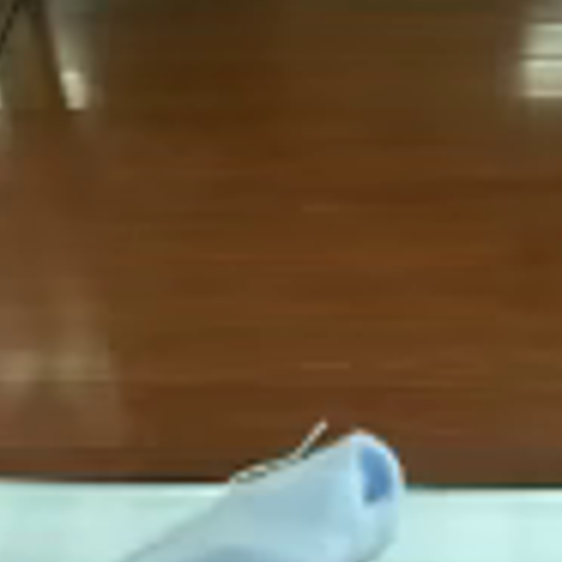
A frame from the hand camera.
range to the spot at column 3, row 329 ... 98.7 centimeters
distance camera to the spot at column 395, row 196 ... 108.3 centimeters
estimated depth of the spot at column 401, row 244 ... 103.3 centimeters
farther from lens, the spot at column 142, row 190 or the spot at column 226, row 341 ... the spot at column 142, row 190
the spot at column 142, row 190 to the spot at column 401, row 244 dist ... 22.2 centimeters
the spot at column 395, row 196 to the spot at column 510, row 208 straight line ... 9.0 centimeters
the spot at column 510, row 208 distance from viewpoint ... 105.7 centimeters
